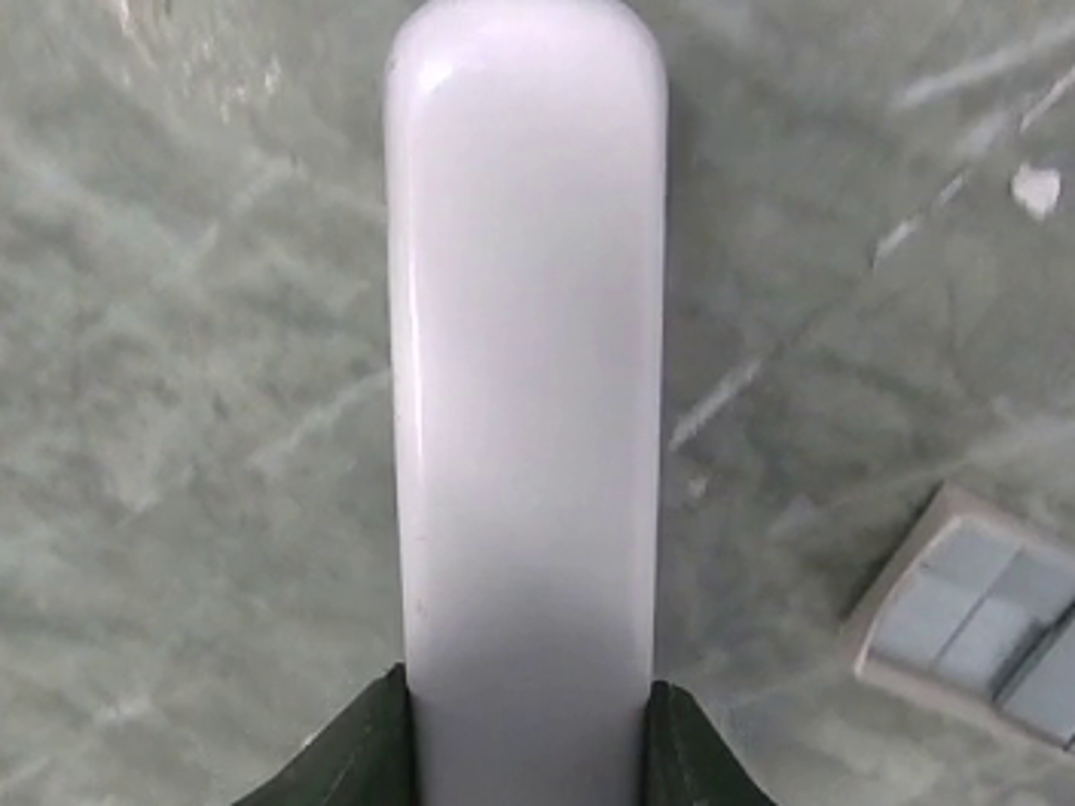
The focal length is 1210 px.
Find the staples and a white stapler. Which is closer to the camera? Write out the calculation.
Staples: pixel (1055, 657), depth ≈ 18.4 cm
White stapler: pixel (523, 380), depth ≈ 11.8 cm
Comparison: 11.8 < 18.4
Closer: white stapler
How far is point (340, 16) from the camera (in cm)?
14.9
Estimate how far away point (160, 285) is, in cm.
16.6
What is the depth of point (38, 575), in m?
0.190
